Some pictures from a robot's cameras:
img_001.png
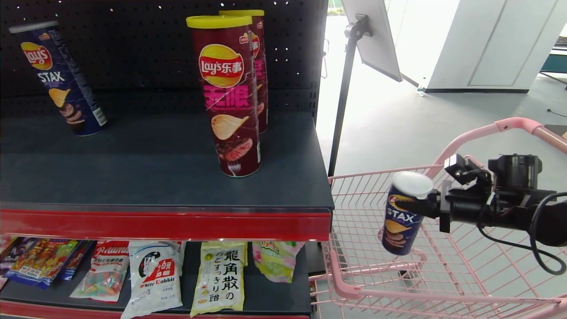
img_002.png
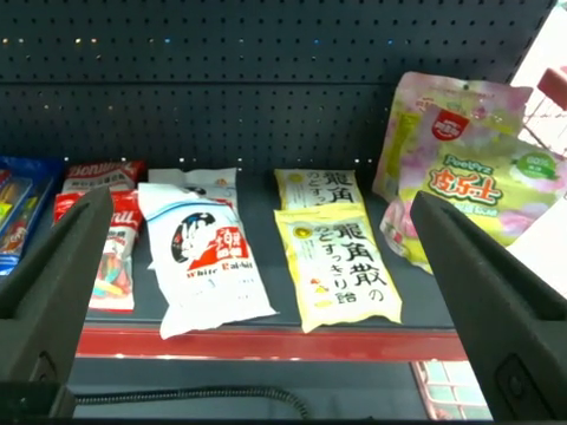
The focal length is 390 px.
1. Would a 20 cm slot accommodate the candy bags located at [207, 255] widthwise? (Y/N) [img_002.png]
Y
